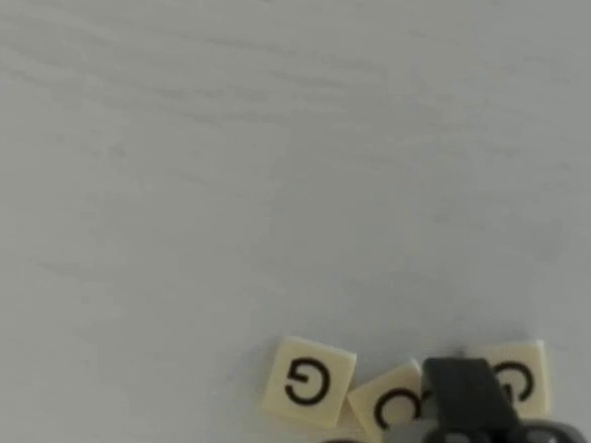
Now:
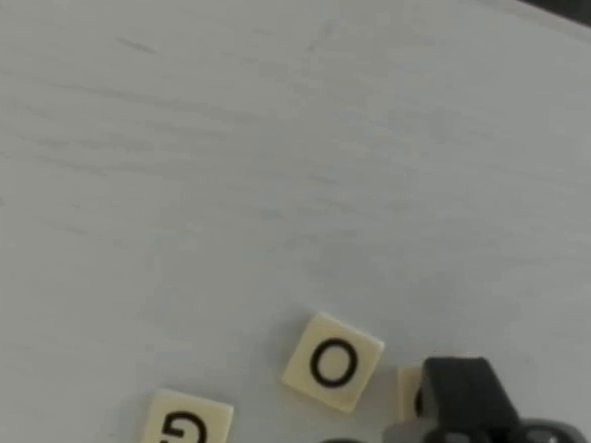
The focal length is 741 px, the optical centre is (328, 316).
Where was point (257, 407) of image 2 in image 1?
[374, 354]
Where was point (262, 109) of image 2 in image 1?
[379, 60]
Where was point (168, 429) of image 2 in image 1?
[293, 374]
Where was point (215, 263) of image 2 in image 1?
[334, 214]
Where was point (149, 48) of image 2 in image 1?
[269, 3]
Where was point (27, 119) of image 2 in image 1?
[154, 77]
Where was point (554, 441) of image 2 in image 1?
on the gripper
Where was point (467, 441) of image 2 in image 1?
on the gripper
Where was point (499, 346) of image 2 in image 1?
out of view
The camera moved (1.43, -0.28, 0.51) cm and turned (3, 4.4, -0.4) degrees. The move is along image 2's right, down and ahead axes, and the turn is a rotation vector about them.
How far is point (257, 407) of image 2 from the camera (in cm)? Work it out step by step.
In image 1: (374, 354)
Lens distortion: small
Without the rotation = (374, 354) rotated by (-3, -4.4, 0.4) degrees = (317, 393)
Parallax in x = 317 - 257 = 60 px
Pixels from centre = 317 - 328 = -11 px
Depth = (focal length × move right - pixels from centre × move ahead) / parallax = (741 × 1.43 - (-11) × 0.51) / 60 = (1059.63 - (-5.61)) / 60 = 1065.24 / 60 = 17.8 cm
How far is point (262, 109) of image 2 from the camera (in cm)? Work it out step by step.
In image 1: (379, 60)
Lens distortion: small
Without the rotation = (379, 60) rotated by (-3, -4.4, 0.4) degrees = (323, 103)
Parallax in x = 323 - 262 = 61 px
Pixels from centre = 323 - 328 = -5 px
Depth = (focal length × move right - pixels from centre × move ahead) / parallax = (741 × 1.43 - (-5) × 0.51) / 61 = (1059.63 - (-2.55)) / 61 = 1062.18 / 61 = 17.4 cm
